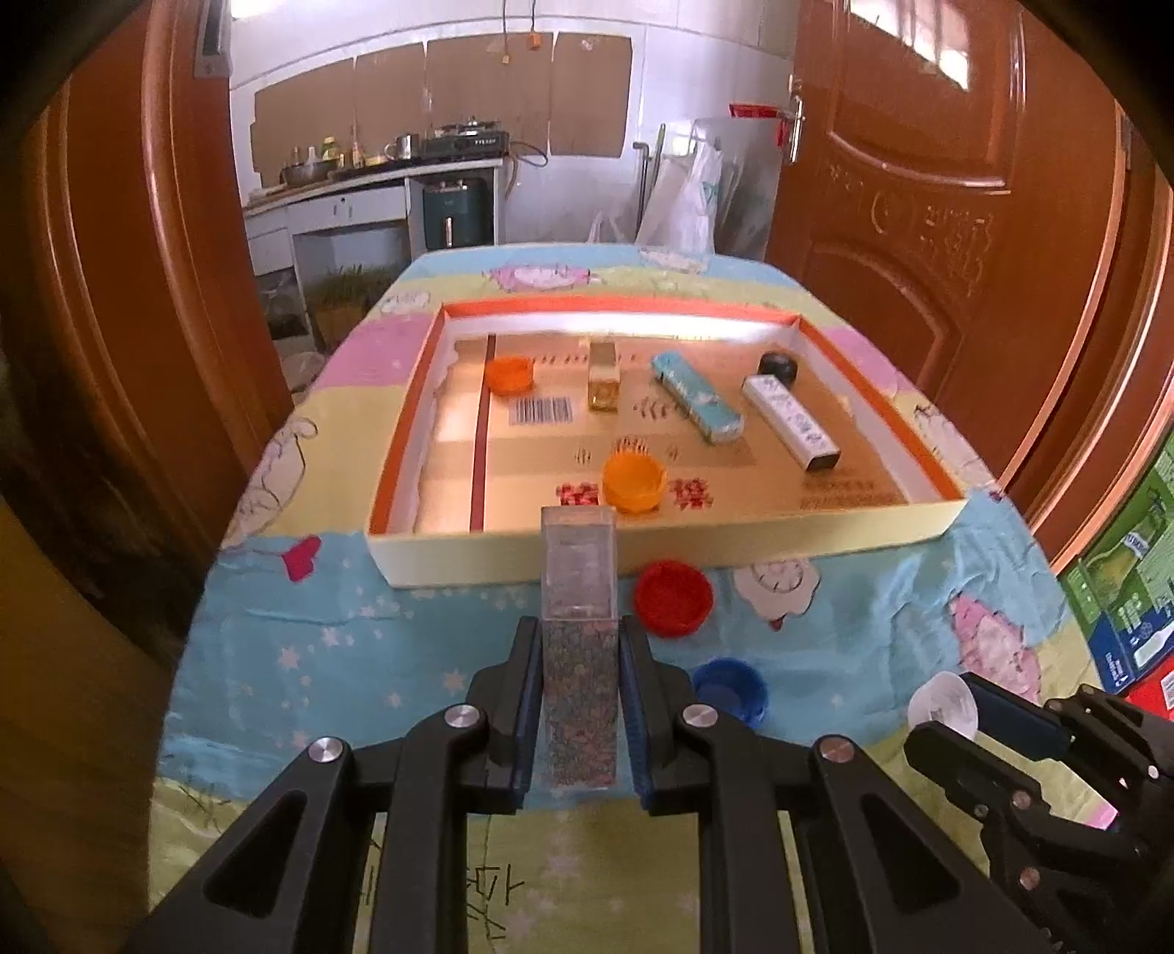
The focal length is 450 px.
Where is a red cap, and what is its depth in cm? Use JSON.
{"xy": [674, 595], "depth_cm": 17.3}
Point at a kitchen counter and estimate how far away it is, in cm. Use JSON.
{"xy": [365, 182], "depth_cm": 113.2}
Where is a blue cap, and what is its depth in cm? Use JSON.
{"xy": [729, 690], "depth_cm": 14.9}
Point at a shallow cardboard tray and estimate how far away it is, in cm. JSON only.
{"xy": [659, 549], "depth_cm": 17.3}
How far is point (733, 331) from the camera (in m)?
0.339
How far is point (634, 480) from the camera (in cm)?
20.9
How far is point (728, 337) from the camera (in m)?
0.342
